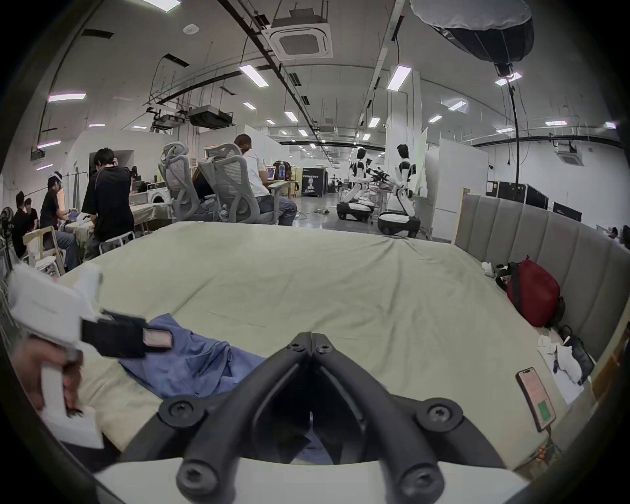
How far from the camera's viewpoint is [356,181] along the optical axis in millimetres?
3465

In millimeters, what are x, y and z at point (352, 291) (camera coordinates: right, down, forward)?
(101, 106, 490)

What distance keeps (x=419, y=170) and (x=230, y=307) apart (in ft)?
12.24

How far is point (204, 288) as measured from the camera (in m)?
0.45

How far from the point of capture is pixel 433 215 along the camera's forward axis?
8.751ft

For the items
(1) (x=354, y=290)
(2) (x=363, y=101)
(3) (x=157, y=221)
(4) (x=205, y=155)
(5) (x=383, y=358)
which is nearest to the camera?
(5) (x=383, y=358)

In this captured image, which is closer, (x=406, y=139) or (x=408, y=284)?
(x=408, y=284)

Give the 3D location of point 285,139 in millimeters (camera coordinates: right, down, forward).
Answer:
(-1273, -4889, 7080)

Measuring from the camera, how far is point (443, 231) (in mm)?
2687

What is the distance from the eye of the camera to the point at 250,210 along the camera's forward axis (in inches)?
55.35

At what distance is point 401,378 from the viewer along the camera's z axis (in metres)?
0.24

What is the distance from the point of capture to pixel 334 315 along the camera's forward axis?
0.40 m

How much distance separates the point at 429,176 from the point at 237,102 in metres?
7.09

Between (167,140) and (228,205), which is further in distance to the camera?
(167,140)

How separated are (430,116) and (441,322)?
7793mm

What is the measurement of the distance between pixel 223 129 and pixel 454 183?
7426 millimetres

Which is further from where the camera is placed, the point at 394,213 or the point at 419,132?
the point at 419,132

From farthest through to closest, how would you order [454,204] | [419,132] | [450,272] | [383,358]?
[419,132] > [454,204] > [450,272] > [383,358]

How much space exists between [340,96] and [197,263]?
7.75 m

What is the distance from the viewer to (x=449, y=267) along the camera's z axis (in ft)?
2.19

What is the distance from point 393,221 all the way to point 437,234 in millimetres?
868

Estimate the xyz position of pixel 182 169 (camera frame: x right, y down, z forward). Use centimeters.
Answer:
(-112.4, -70.3, 122.4)

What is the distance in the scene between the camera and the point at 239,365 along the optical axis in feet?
0.82
